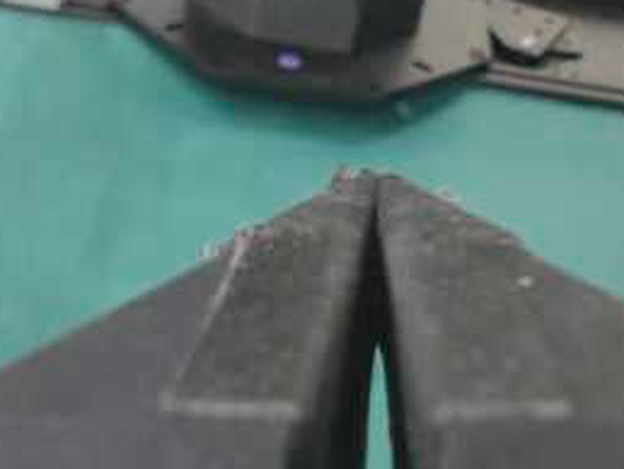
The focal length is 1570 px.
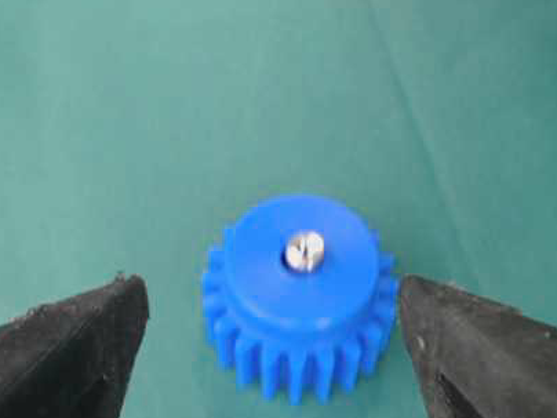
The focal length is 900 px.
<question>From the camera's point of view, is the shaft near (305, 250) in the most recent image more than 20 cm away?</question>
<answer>Yep.</answer>
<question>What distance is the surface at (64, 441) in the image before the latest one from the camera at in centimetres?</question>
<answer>8.6 cm.</answer>
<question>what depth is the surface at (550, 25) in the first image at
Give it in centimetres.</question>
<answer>90.0 cm.</answer>
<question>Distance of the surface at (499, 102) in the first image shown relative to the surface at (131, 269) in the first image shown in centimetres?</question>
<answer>25.9 cm.</answer>
